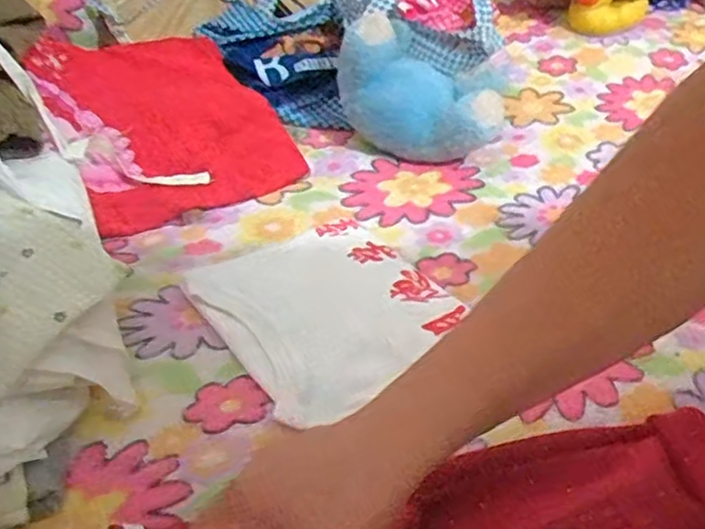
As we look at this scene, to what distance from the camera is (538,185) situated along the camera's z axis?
2.581 feet

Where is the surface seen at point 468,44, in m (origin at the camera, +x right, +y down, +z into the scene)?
(0.136, -0.259, 0.853)

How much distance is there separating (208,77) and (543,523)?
0.672 m

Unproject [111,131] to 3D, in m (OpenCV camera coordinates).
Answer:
(-0.267, -0.148, 0.804)

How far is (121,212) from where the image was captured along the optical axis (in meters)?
0.713

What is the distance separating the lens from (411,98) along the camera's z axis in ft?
2.611

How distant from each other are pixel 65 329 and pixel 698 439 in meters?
0.450

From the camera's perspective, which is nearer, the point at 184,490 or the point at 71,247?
the point at 184,490

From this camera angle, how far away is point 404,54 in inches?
32.55

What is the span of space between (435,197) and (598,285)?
47.1 centimetres

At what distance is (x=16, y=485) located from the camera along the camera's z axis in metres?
0.457

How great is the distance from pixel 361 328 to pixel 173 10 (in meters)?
0.604

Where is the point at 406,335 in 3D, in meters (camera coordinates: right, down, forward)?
(0.044, 0.058, 0.589)

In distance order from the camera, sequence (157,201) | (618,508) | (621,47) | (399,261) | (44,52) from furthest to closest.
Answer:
(621,47), (44,52), (157,201), (399,261), (618,508)

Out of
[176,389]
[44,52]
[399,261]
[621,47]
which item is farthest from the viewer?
[621,47]

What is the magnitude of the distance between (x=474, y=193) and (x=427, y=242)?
4.07 inches

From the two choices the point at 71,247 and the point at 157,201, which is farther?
the point at 157,201

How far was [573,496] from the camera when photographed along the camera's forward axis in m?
0.468

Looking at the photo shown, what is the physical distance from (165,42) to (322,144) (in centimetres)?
26.4

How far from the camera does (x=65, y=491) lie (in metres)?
0.475

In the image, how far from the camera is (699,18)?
3.758ft

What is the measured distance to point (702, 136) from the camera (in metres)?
0.280

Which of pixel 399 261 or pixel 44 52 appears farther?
pixel 44 52
